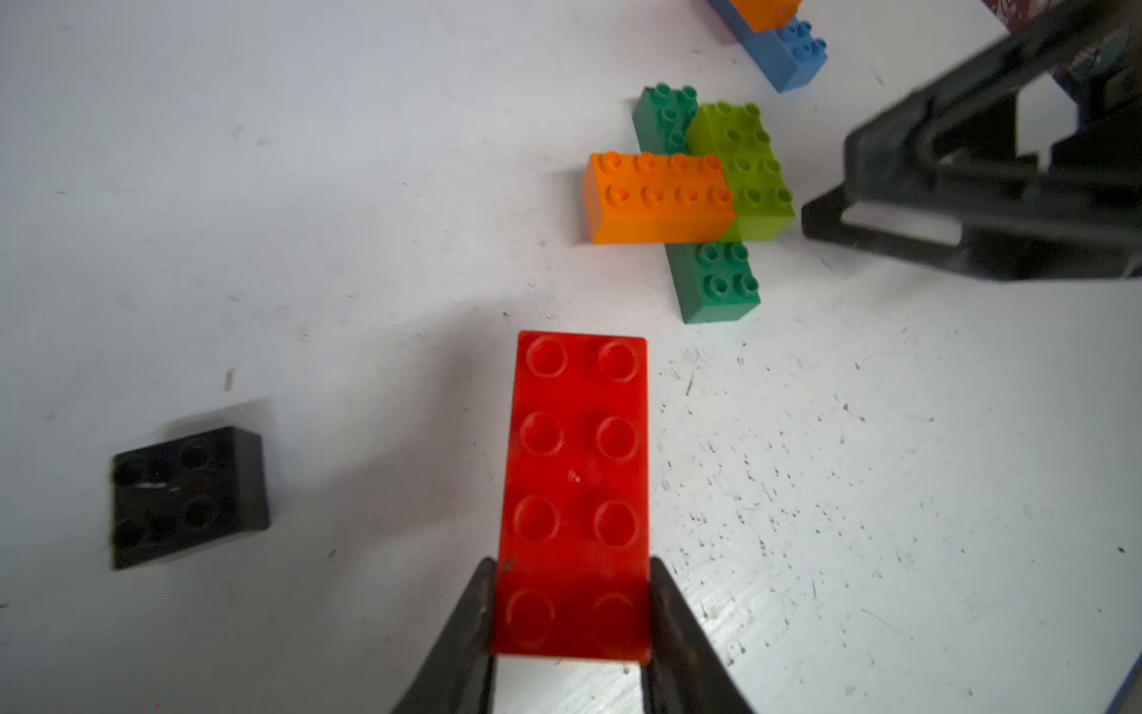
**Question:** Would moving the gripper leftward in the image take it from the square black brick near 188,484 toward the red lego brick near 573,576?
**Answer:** No

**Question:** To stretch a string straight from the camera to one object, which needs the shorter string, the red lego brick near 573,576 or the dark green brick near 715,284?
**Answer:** The red lego brick

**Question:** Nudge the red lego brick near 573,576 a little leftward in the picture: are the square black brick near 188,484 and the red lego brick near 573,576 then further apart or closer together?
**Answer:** Closer together

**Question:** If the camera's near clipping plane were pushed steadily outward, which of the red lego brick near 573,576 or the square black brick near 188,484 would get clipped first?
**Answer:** The red lego brick

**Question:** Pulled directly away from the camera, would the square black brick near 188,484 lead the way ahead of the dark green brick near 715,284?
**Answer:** No

